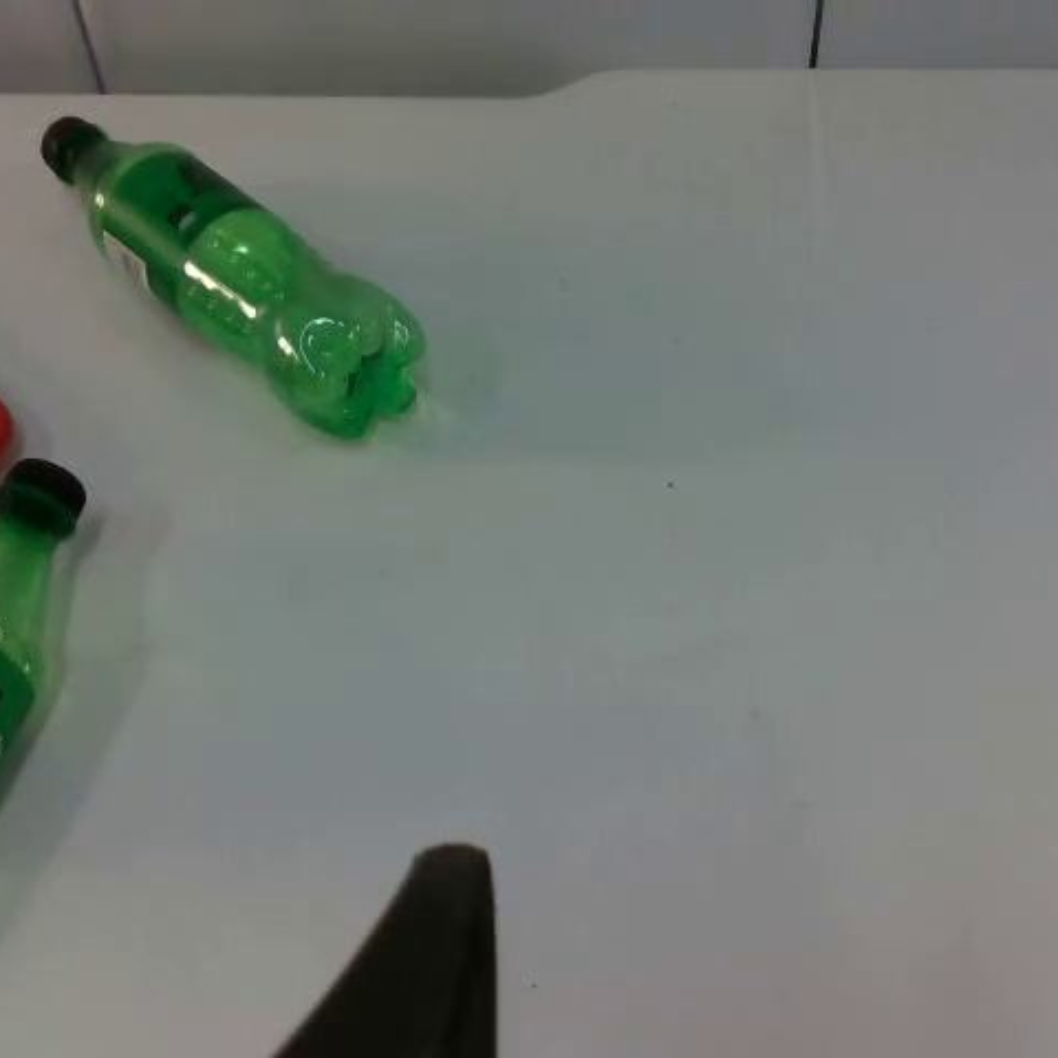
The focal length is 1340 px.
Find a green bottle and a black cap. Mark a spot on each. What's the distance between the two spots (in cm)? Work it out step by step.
Green bottle: at (214, 254), depth ≈ 54.5 cm
Black cap: at (38, 494), depth ≈ 48.9 cm
Difference across the image ≈ 11.2 cm
Depth difference = 54.5 − 48.9 = 5.6 cm
Straight-line distance = √(difference across the image² + depth difference²) = √(11.2² + 5.6²) = 12.5 cm
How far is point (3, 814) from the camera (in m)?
0.446
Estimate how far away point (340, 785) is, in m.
0.448
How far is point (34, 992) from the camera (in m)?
0.407
